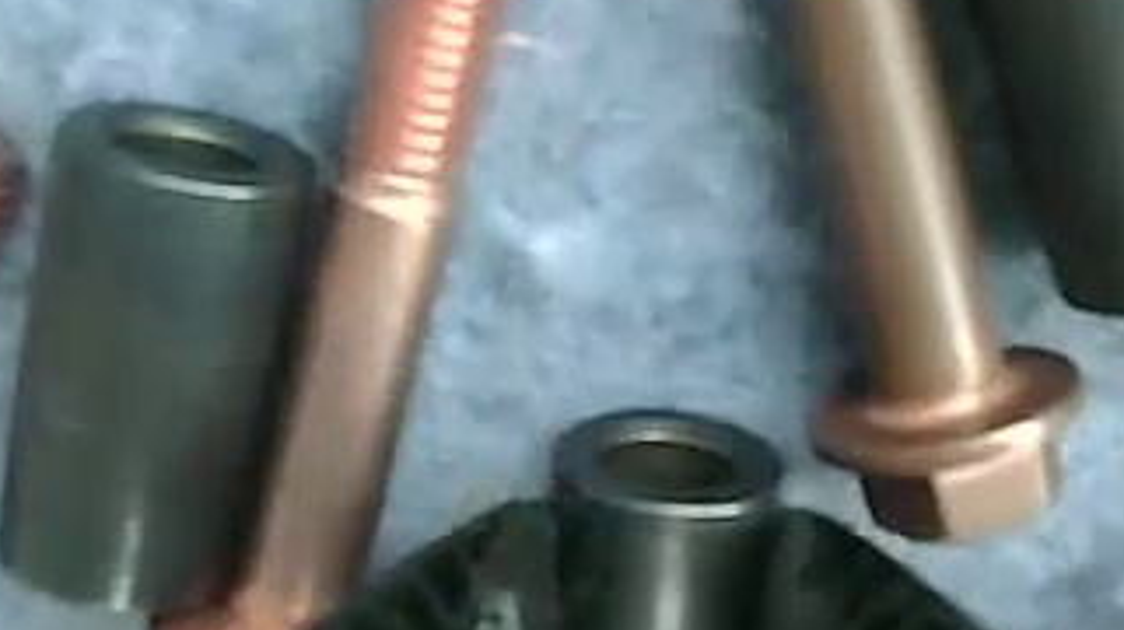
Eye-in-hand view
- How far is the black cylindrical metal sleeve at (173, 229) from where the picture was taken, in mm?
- Approx. 106 mm
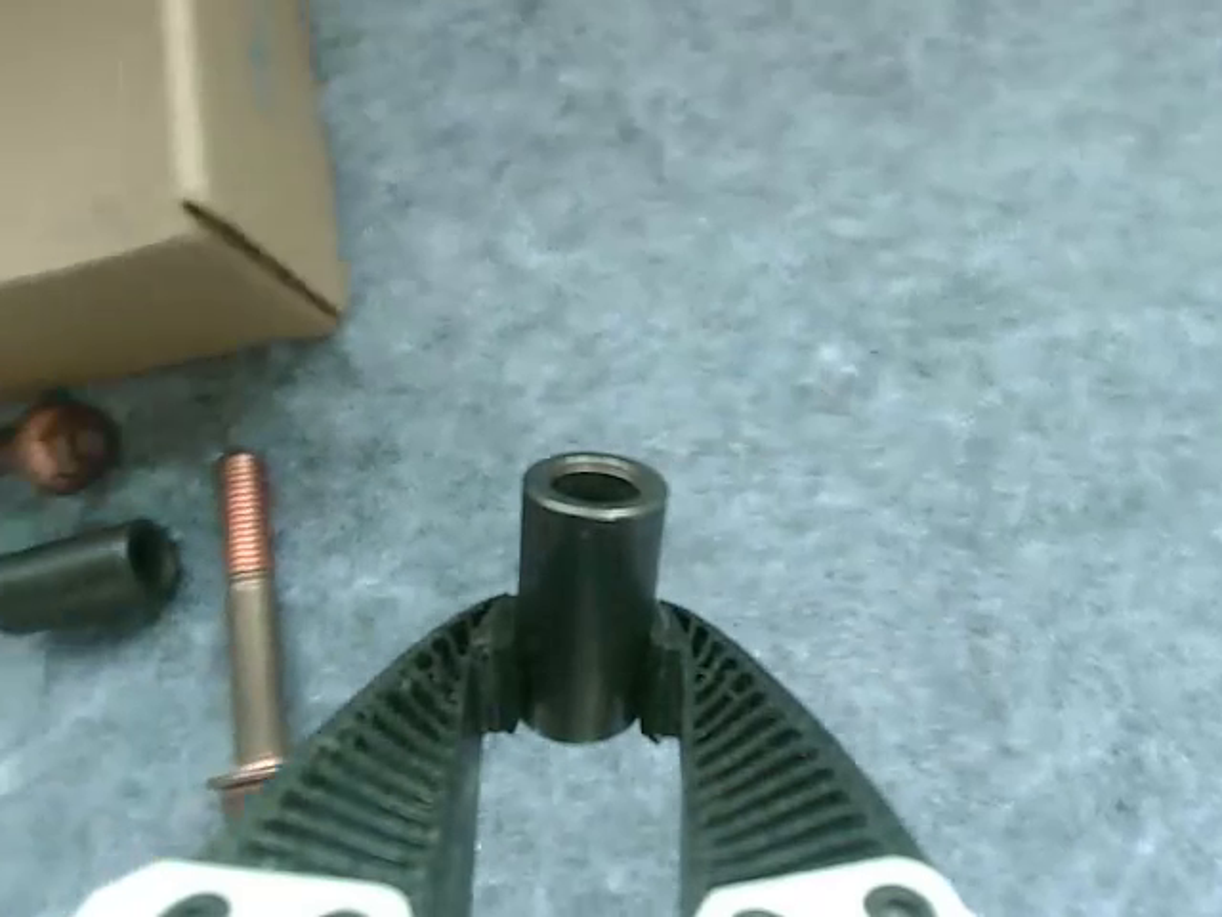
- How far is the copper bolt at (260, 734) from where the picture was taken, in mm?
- Approx. 169 mm
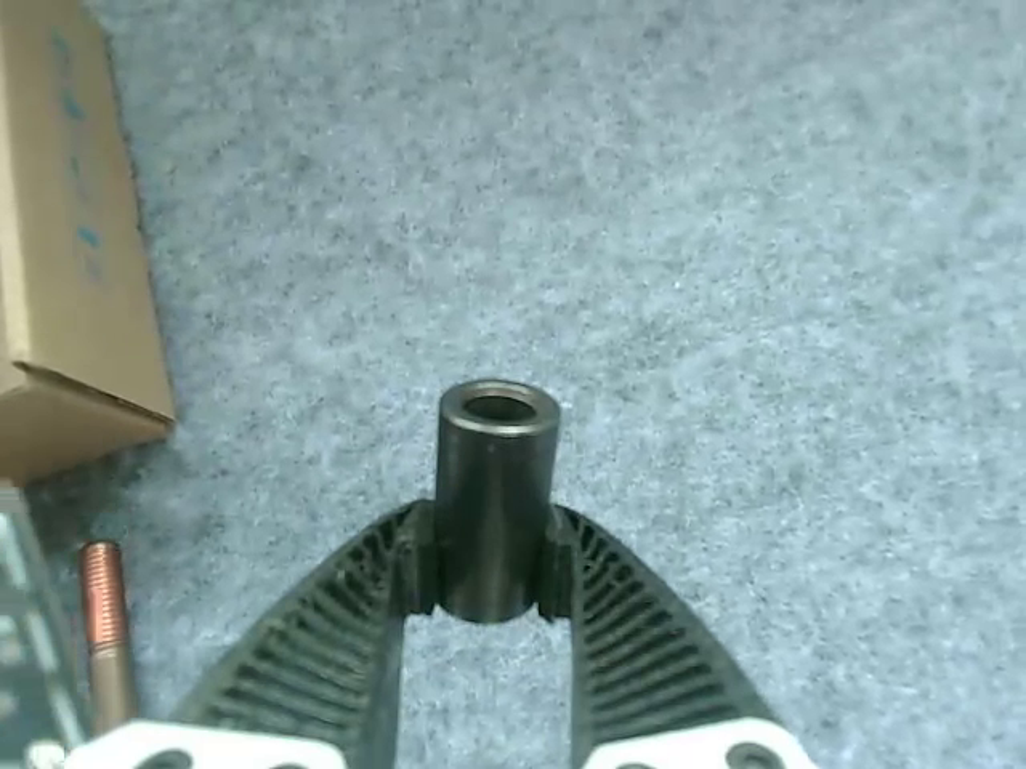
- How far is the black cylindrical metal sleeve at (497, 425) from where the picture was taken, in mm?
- Approx. 104 mm
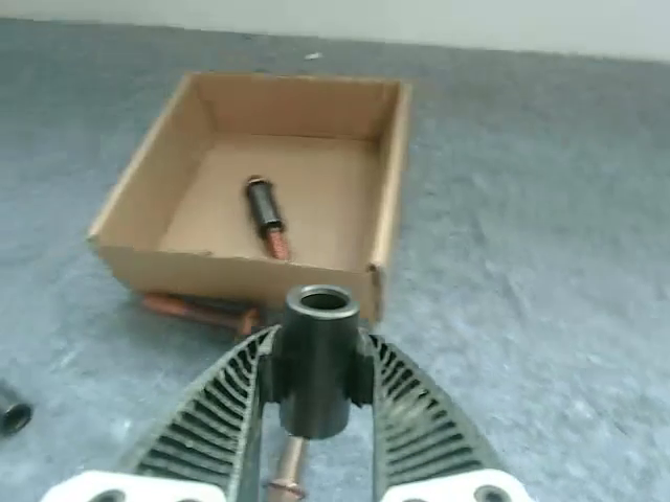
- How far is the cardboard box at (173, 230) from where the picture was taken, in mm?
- Approx. 307 mm
